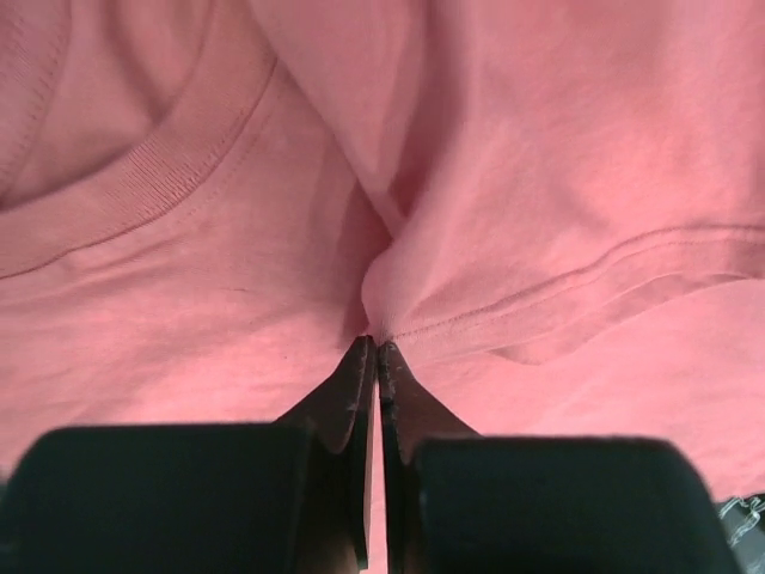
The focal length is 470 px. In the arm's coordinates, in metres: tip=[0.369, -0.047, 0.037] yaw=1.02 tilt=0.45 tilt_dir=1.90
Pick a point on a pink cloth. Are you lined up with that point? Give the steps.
Pink cloth: pixel (514, 188)
Spot straight below the gripper: (361, 315)
Gap right in the picture ~ 0.051 m
Gap up in the picture ~ 0.044 m
Picture right, in the arm's axes = (cos(yaw), sin(yaw)) = (cos(1.02), sin(1.02)) = (0.523, 0.852)
Picture up, in the arm's axes = (-sin(yaw), cos(yaw)) = (-0.852, 0.523)
Move = gap right * picture right + gap up * picture up = 0.051 * (0.523, 0.852) + 0.044 * (-0.852, 0.523) = (-0.011, 0.066) m
New position = tip + move = (0.369, -0.047) + (-0.011, 0.066) = (0.358, 0.019) m
Length of the move = sqrt((-0.011)**2 + 0.066**2) = 0.067 m
Lined up (within 0.02 m)? 0.067 >= 0.02, so no
